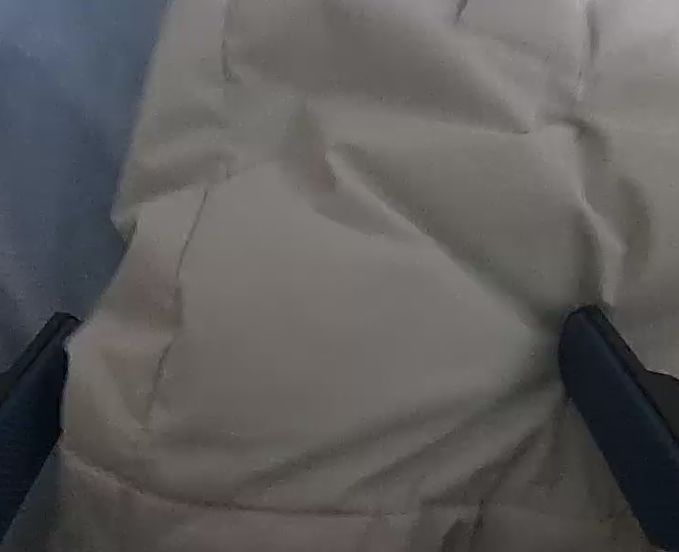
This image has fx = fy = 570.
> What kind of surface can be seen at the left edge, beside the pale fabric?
It is a plain blue-grey surface.
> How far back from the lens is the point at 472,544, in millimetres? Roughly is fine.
99 mm
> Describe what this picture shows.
A close view of wrinkled beige-grey fabric with seams, lying over a blue-grey surface, with a dark gripper finger at each side.
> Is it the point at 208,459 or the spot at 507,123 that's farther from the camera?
the spot at 507,123
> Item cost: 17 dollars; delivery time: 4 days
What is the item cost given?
The item cost is 17 dollars.
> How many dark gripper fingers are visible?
Two dark gripper fingers are visible.
